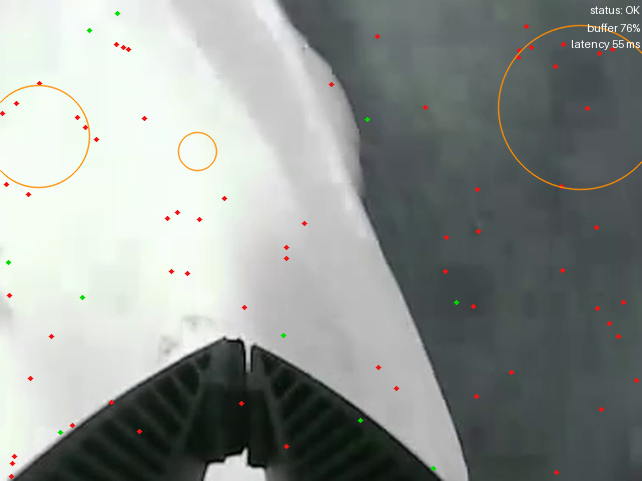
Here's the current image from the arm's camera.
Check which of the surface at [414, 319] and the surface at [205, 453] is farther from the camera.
the surface at [414, 319]
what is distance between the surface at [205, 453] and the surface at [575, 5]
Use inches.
approximately 4.8 inches
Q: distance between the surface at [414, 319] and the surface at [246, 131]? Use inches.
approximately 2.2 inches
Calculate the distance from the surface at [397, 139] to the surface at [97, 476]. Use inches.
approximately 3.8 inches
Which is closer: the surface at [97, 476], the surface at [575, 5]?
the surface at [97, 476]
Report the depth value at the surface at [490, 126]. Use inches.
approximately 6.6 inches
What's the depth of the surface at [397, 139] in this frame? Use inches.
approximately 6.4 inches
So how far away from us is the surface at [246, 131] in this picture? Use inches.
approximately 6.2 inches
